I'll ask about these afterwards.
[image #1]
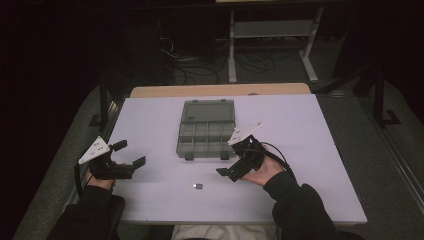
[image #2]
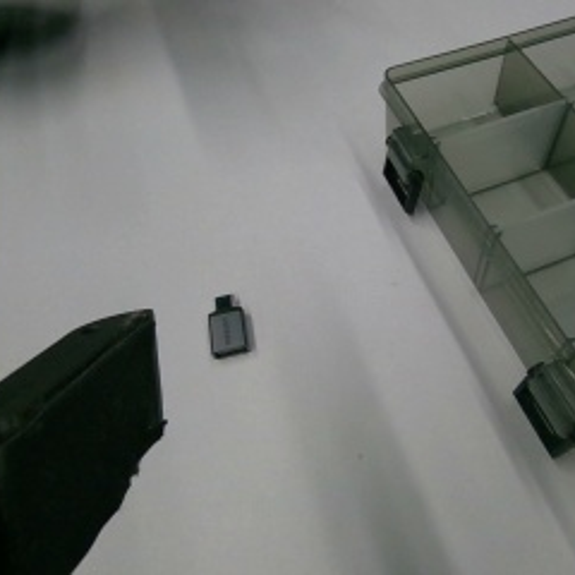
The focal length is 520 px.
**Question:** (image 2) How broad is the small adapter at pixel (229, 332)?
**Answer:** Looks like 1.5 centimetres.

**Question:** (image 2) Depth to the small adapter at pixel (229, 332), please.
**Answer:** It's roughly 20.7 centimetres from the lens.

